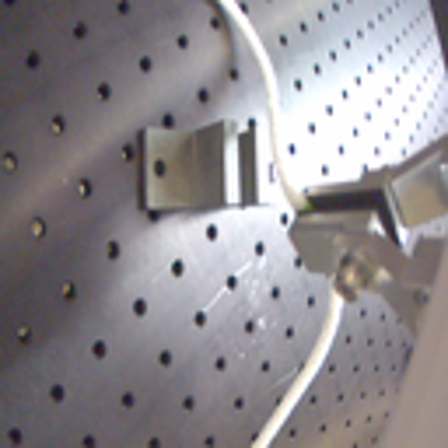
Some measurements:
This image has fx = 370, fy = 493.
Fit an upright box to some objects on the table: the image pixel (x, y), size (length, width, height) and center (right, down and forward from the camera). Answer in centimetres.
1. silver metal bracket: [215, 166]; [5.4, 2.9, 2.8]; [-0.8, -2.0, 17.3] cm

